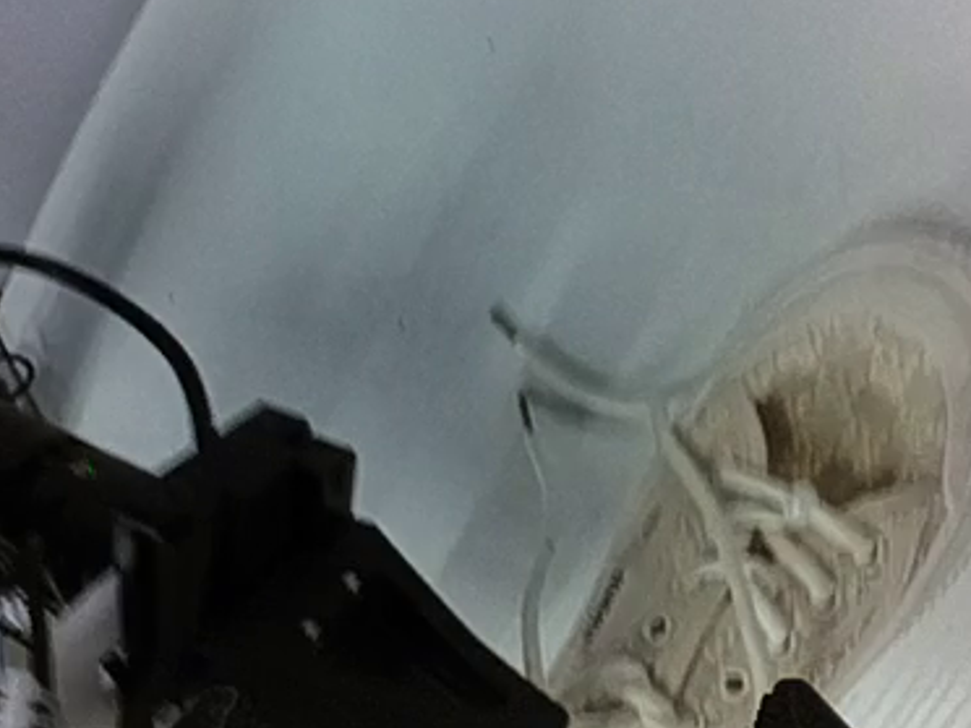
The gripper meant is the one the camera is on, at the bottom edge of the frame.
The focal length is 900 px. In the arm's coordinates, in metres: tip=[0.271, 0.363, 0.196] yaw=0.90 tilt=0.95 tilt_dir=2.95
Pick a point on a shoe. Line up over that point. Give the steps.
Shoe: at (836, 465)
Spot straight below the gripper: (822, 634)
Offset right in the image ≈ 0.002 m
Offset up in the image ≈ 0.045 m
Image right, in the arm's axes = (cos(yaw), sin(yaw)) = (cos(0.90), sin(0.90)) = (0.622, 0.783)
Image up, in the arm's axes = (-sin(yaw), cos(yaw)) = (-0.783, 0.622)
Move = offset right × image right + offset up × image up = 0.002 × (0.622, 0.783) + 0.045 × (-0.783, 0.622) = (-0.034, 0.030) m
Target = tip + move = (0.271, 0.363) + (-0.034, 0.030) = (0.237, 0.393) m
Distance to move = √((-0.034)² + 0.030²) = 0.045 m
Lined up before the move (within 0.02 m)? 0.045 ≥ 0.02, so no
